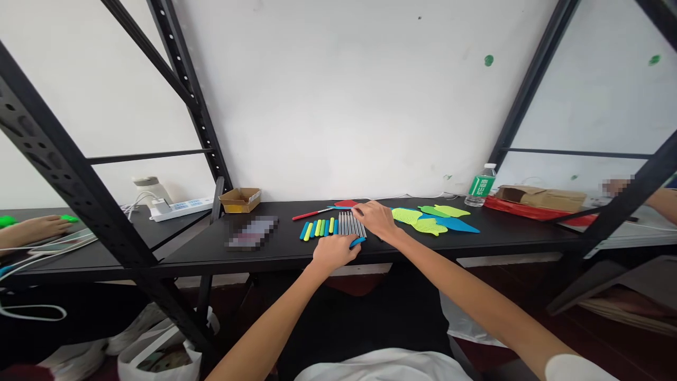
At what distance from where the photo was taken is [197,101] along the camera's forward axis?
0.532m

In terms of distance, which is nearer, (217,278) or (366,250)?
(366,250)

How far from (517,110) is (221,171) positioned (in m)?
1.163

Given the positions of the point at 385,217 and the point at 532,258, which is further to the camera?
the point at 532,258

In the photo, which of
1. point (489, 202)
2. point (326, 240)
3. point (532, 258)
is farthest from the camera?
point (532, 258)

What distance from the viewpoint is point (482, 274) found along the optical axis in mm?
1215

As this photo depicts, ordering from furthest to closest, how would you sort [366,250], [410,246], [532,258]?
[532,258] → [366,250] → [410,246]

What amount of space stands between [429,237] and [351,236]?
10.07 inches

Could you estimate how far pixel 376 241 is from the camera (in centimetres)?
47.5

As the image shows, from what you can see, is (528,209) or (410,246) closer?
(410,246)

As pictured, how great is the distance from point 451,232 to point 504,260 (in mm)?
1284

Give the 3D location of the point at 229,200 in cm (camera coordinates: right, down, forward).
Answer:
(-38.7, 4.3, 57.9)

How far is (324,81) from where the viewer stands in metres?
0.608

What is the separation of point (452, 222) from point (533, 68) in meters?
0.721

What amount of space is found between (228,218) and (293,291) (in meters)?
0.456

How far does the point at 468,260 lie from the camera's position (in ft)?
4.256

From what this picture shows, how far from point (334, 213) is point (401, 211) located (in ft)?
0.824

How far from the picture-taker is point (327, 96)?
62.5 cm

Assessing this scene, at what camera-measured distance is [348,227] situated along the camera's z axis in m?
0.508

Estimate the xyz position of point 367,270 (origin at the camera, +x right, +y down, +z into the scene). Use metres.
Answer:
(0.169, 0.693, 1.108)

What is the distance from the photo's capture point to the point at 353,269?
3.601ft

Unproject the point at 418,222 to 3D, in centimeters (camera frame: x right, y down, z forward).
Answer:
(25.0, 13.5, 54.6)

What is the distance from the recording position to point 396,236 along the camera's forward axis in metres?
0.378
